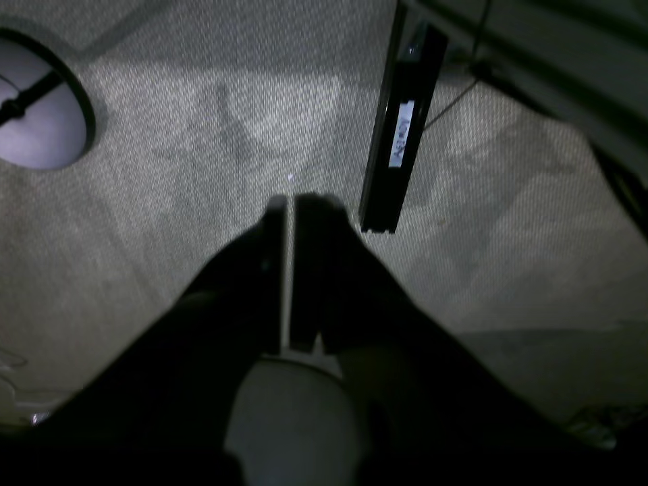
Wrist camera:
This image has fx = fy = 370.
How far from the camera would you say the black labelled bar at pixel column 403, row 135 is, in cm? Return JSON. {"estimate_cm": 60.1}
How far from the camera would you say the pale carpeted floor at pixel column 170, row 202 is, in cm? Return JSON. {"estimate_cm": 70.9}
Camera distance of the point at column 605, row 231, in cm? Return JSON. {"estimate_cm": 73.9}
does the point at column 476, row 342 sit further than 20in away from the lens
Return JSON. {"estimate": true}
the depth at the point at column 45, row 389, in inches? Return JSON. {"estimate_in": 45.7}
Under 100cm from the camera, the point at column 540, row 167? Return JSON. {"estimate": true}
